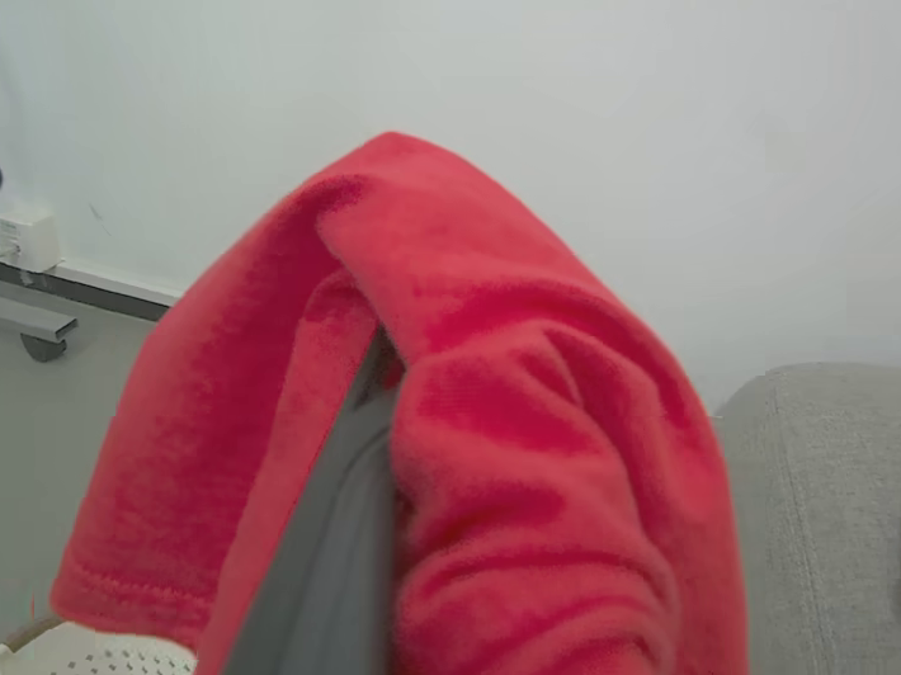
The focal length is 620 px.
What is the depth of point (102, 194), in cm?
91.3
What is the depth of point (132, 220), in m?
0.917
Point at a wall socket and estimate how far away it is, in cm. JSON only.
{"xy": [26, 237], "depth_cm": 94.9}
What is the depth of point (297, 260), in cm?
10.2
